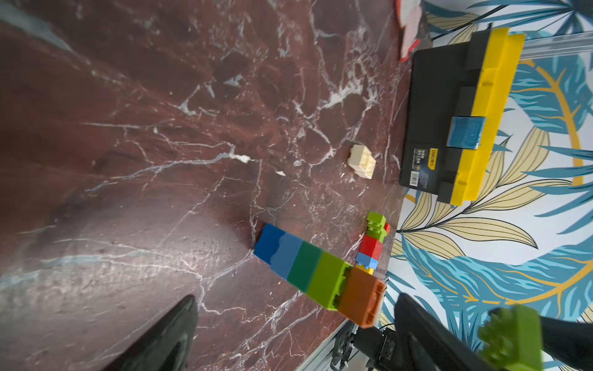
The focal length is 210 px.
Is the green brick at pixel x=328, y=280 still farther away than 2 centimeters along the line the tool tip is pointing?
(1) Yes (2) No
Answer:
1
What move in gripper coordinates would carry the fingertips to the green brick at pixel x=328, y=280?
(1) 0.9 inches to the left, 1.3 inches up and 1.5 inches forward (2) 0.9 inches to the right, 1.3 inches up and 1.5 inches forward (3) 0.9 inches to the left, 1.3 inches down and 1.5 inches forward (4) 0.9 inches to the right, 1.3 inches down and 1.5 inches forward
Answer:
4
